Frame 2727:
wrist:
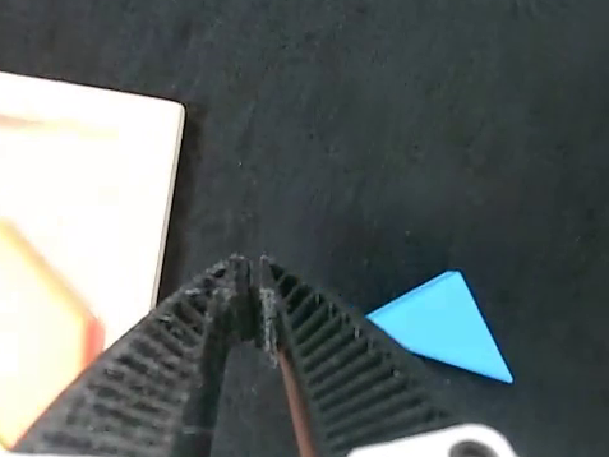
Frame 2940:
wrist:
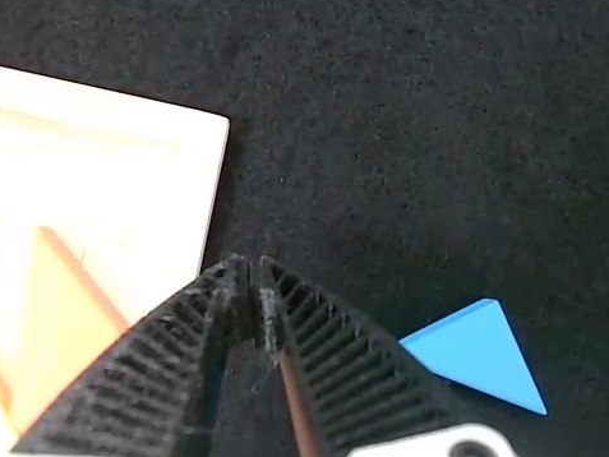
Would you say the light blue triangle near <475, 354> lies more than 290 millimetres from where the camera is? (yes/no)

no

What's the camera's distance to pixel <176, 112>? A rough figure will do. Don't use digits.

one hundred fifty-seven millimetres

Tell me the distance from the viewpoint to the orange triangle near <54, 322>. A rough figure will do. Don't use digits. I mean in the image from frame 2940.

one hundred forty-seven millimetres

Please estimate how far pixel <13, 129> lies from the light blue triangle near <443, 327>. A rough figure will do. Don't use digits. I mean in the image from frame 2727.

one hundred twenty-eight millimetres

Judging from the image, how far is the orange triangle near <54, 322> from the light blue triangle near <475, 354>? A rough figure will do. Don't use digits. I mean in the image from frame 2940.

one hundred ten millimetres

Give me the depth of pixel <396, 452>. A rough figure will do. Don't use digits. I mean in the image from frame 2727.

eighty-one millimetres

